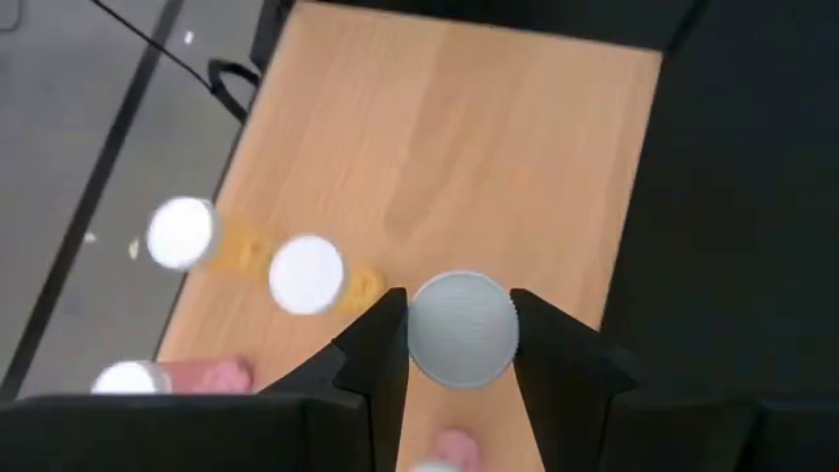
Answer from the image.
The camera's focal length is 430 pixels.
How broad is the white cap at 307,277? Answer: About 2.5 cm.
